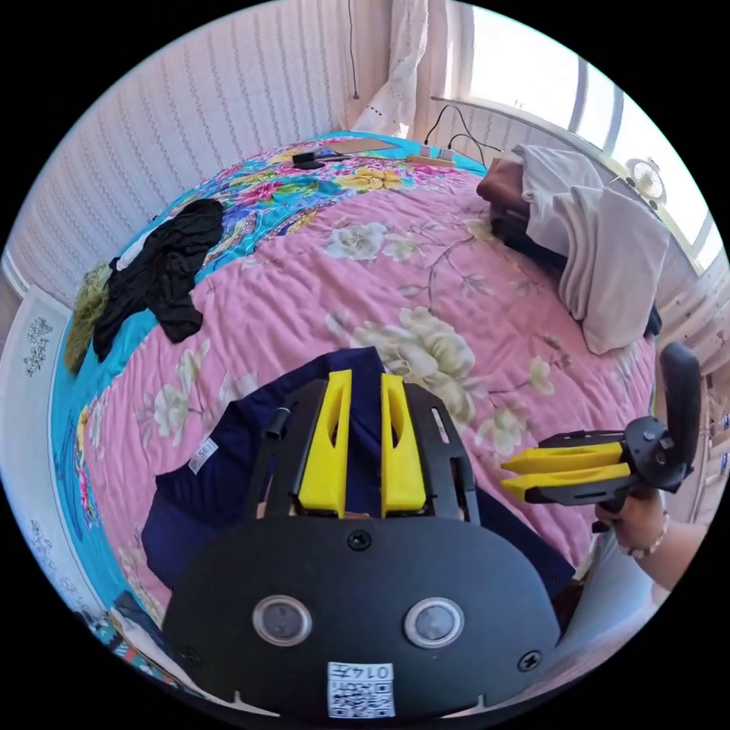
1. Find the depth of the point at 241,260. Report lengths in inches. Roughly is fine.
16 inches.
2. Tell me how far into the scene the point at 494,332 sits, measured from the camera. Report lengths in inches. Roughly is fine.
12 inches.
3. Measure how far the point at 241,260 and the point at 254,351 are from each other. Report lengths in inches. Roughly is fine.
11 inches.
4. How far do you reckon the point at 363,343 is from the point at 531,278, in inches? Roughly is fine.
16 inches.
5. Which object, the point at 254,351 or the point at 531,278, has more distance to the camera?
The point at 531,278.
